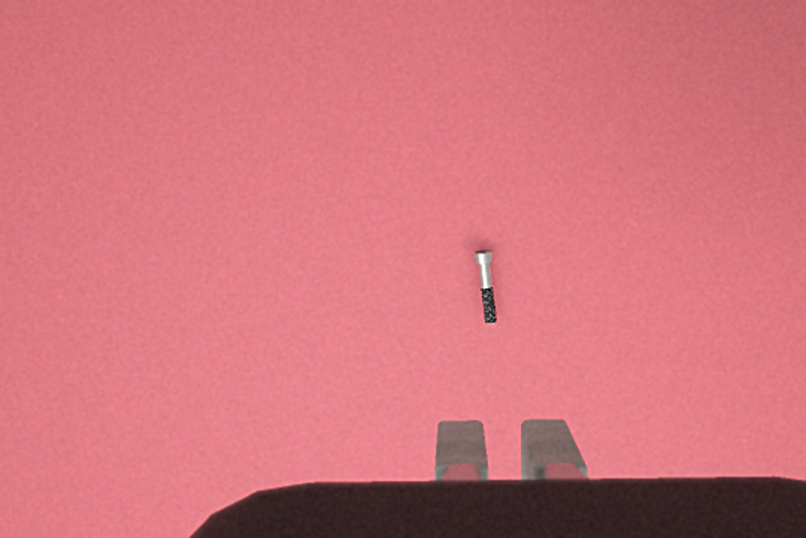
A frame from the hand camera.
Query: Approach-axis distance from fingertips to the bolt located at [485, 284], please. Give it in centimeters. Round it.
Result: About 25 cm
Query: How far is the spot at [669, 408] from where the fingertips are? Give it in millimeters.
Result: About 304 mm
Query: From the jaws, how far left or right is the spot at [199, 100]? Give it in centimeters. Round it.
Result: 16 cm left
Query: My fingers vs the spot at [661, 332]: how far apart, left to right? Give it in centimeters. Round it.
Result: 12 cm right
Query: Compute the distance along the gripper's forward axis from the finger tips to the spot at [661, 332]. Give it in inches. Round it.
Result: About 10 in
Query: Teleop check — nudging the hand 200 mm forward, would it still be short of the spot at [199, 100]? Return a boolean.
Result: True
